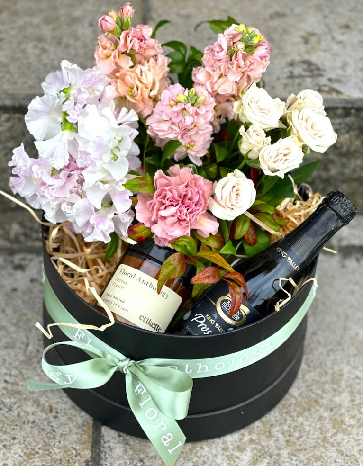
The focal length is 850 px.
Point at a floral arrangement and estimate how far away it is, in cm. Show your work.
Pixel: (170, 147)
Edge pixels: (14, 150), (322, 152)
Size in the image = sqrt((322 - 14)^2 + (152 - 150)^2) = 308 px
True size ≈ 29.2 cm
Depth = focal length * true size / size in the image = 850 * 29.2 / 308 = 80.6 cm
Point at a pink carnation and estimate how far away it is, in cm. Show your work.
Pixel: (177, 205)
Edge pixels: (138, 220), (212, 190)
Size in the image = sqrt((212 - 138)^2 + (220 - 190)^2) = 80 px
True size ≈ 7.5 cm
Depth = focal length * true size / size in the image = 850 * 7.5 / 80 = 79.7 cm
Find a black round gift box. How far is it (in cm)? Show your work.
Pixel: (208, 393)
Edge pixels: (45, 344), (293, 380)
Size in the image = sqrt((293 - 45)^2 + (380 - 344)^2) = 251 px
True size ≈ 25.9 cm
Depth = focal length * true size / size in the image = 850 * 25.9 / 251 = 87.7 cm
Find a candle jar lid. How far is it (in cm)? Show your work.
Pixel: (161, 256)
Edge pixels: (137, 242), (193, 276)
Size in the image = sqrt((193 - 137)^2 + (276 - 242)^2) = 66 px
True size ≈ 6.6 cm
Depth = focal length * true size / size in the image = 850 * 6.6 / 66 = 85.0 cm
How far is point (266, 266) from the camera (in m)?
0.879
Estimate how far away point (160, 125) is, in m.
0.796
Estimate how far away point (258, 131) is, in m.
0.769
